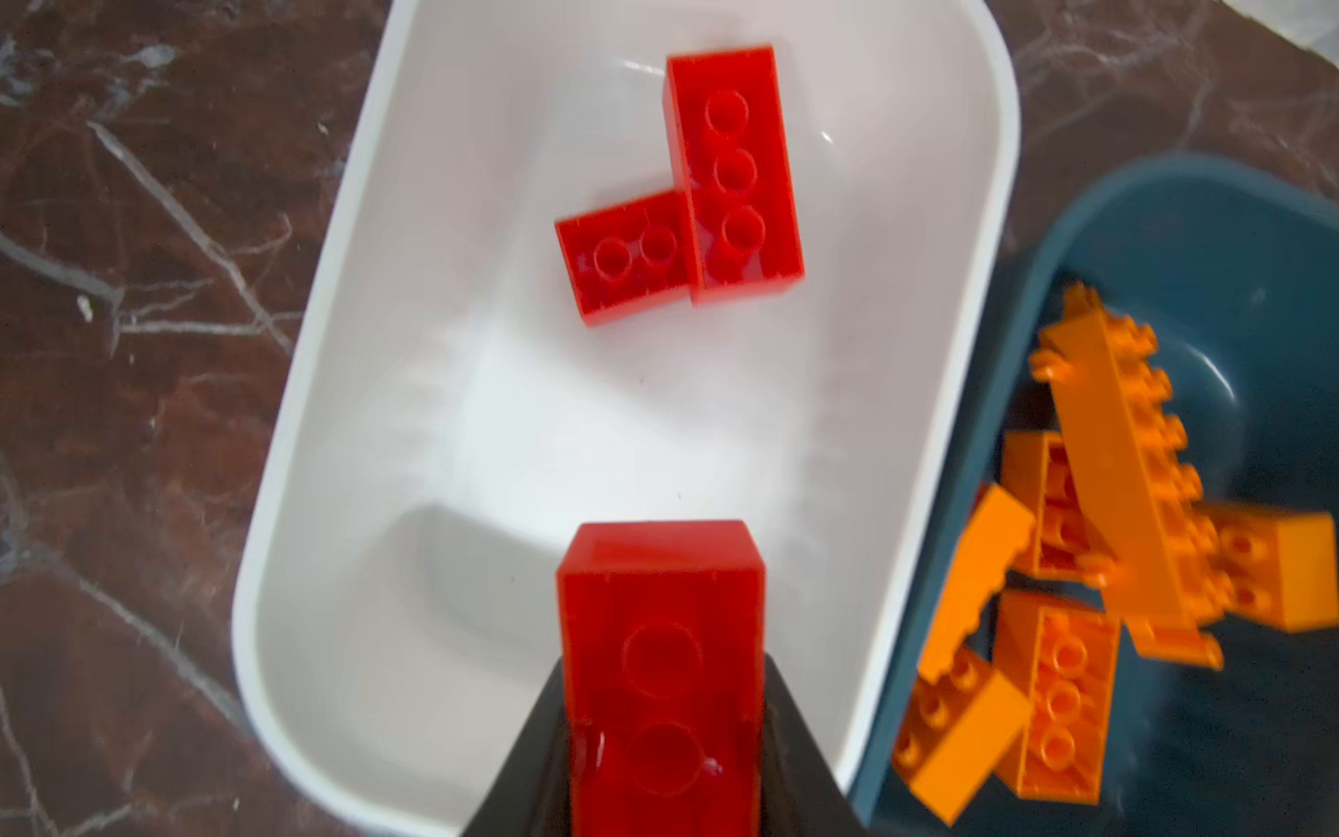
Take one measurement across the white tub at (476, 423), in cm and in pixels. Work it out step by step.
Physical size ≈ 16.4 cm
Opposite edges: (304, 321), (935, 480)
Apparent size = √((935 − 304)² + (480 − 321)²) = 651 px
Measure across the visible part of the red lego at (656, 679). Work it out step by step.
Physical size ≈ 3.0 cm
Opposite edges: (565, 679), (763, 679)
Apparent size = 763 − 565 = 198 px
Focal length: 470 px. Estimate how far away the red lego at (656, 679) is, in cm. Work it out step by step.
Distance = focal length × physical size ÷ apparent size = 470 × 3.0 ÷ 198 = 7.1 cm
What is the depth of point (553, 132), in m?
0.18
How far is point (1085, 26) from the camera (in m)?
0.20
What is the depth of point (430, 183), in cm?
14.0
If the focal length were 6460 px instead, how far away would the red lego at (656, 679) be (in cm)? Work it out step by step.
Distance = focal length × physical size ÷ apparent size = 6460 × 3.0 ÷ 198 = 97.9 cm
